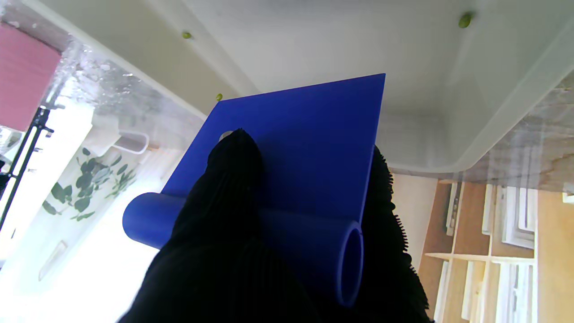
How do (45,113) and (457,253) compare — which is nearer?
(457,253)

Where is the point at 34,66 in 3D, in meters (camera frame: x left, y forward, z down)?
(0.286, 0.279, -0.114)

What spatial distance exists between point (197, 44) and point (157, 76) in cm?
4.0

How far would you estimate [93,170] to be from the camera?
101.2 cm

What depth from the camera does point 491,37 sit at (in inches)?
4.21

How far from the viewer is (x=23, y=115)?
27.8 cm

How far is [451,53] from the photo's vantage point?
13.3 centimetres

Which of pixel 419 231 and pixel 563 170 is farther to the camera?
pixel 419 231

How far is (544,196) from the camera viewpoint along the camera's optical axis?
29.6 centimetres

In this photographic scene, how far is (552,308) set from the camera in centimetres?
23.8

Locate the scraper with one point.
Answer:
[296, 148]

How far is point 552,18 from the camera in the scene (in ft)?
0.236

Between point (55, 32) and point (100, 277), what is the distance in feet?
2.387

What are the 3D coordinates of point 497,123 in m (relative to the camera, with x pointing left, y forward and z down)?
(-0.105, 0.117, -0.020)

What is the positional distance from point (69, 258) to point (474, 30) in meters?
1.163

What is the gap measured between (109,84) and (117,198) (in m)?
0.675

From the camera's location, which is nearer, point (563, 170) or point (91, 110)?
point (563, 170)

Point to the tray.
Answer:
(502, 134)

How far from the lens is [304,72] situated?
0.629 ft
